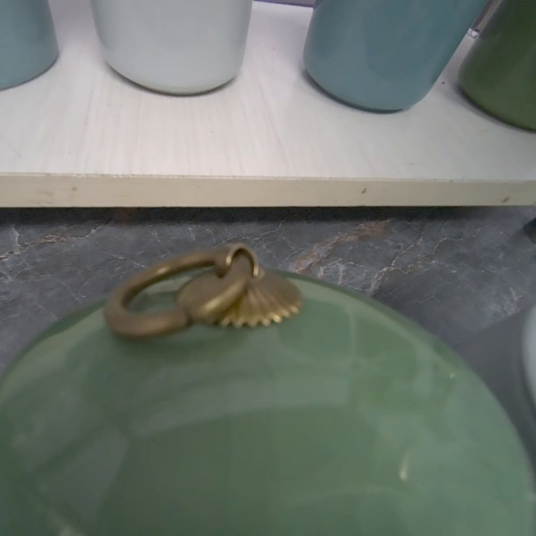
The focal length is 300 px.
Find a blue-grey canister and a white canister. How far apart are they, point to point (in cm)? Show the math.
Blue-grey canister: at (379, 49), depth ≈ 13.9 cm
White canister: at (173, 45), depth ≈ 12.8 cm
Difference across the image ≈ 9.3 cm
Depth difference = 13.9 - 12.8 = 1.1 cm
Distance = √(difference across the image² + depth difference²) = √(9.3² + 1.1²) = 9.4 cm
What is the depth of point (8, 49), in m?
0.12
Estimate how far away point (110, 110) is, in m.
0.14
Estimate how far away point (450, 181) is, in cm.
13.8
